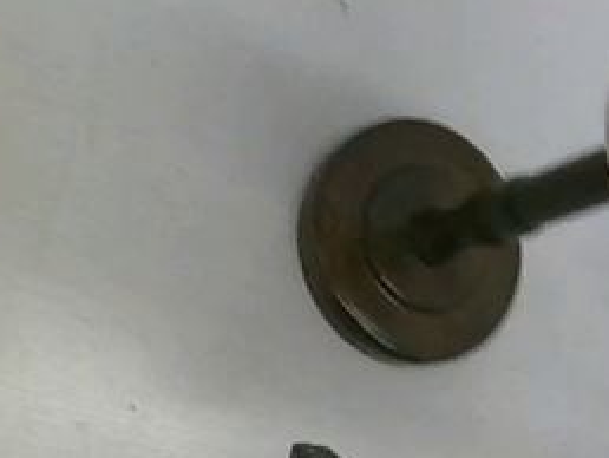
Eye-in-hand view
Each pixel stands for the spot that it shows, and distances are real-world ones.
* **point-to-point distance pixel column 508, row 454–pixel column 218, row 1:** 34.2 cm
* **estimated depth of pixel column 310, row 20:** 61.0 cm
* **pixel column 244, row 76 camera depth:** 57.8 cm
